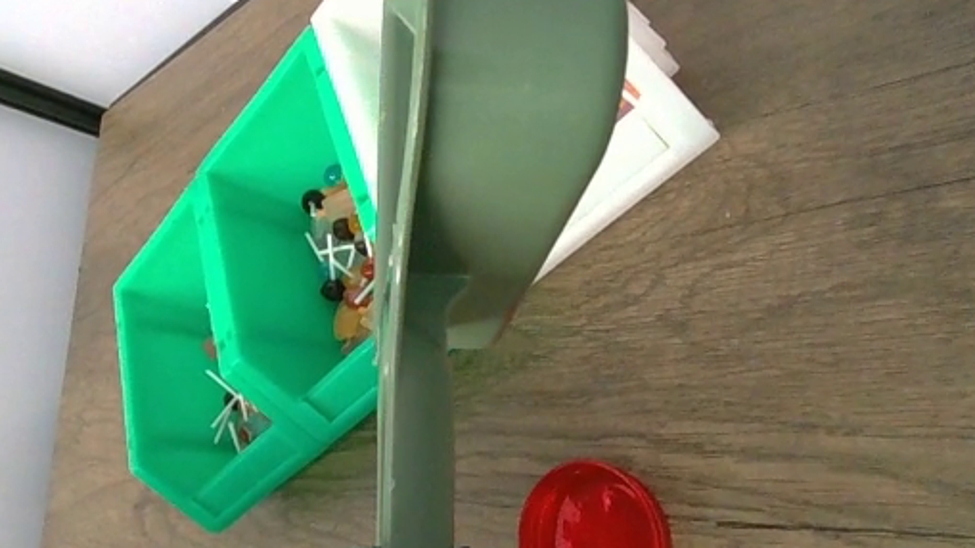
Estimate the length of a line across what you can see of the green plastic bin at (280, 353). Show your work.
Actual size ~ 19.9 cm
Edge pixels: (263, 84), (320, 440)
Apparent size = sqrt((320 - 263)**2 + (440 - 84)**2) = 361 px
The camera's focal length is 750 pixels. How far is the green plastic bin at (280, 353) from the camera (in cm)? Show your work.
Depth = focal length * actual size / apparent size = 750 * 19.9 / 361 = 41.3 cm
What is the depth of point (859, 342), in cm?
24.9
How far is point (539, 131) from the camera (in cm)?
7.6
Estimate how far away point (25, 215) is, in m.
0.833
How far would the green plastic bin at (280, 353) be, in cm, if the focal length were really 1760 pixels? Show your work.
Depth = focal length * actual size / apparent size = 1760 * 19.9 / 361 = 97.0 cm
